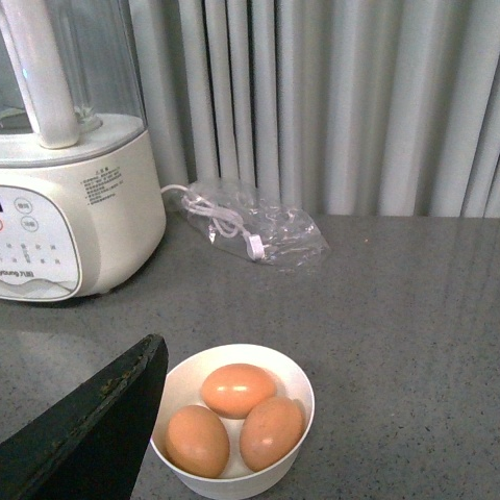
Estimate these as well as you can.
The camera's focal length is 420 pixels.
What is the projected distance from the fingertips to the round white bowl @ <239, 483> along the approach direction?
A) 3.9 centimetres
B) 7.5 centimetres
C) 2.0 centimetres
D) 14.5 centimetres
B
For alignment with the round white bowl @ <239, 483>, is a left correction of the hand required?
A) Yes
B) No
A
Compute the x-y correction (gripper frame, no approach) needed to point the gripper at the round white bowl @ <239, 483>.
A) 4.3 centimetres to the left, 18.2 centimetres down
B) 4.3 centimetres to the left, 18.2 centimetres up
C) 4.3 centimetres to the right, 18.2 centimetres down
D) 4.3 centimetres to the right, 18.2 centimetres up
A
